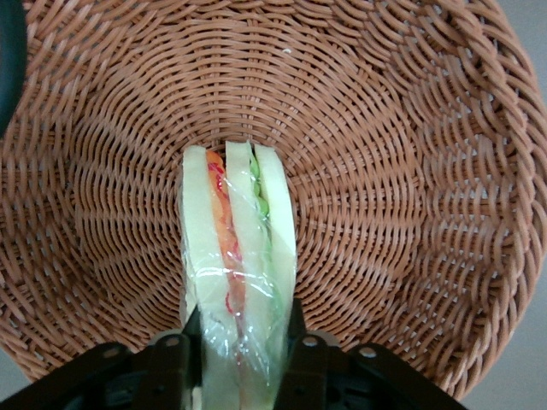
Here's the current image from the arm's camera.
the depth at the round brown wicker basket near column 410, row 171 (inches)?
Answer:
7.4 inches
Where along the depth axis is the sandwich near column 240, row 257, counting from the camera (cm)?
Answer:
14.2 centimetres
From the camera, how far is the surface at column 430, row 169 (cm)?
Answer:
18.2 centimetres
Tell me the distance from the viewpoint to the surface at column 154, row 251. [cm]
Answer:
21.4 centimetres
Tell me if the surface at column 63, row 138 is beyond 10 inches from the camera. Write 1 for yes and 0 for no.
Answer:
0
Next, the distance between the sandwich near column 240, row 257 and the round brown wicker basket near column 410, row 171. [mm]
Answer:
110 millimetres
